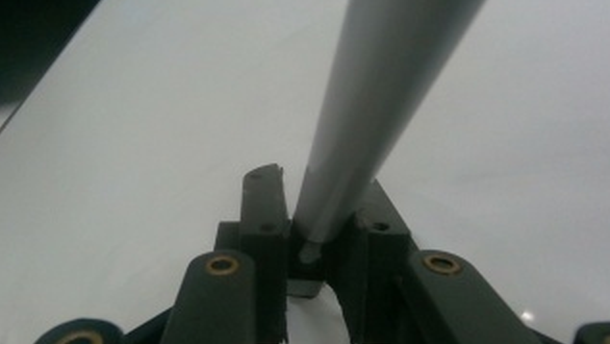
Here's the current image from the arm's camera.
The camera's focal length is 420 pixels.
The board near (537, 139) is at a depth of 11.4 centimetres.
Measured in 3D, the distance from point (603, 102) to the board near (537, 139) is 1.7 centimetres.
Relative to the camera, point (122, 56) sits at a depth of 21.2 centimetres.
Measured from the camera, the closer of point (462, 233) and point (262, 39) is point (462, 233).
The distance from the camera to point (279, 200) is 9.1 centimetres.
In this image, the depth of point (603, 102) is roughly 11.2 centimetres.
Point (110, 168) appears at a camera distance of 17.9 centimetres.
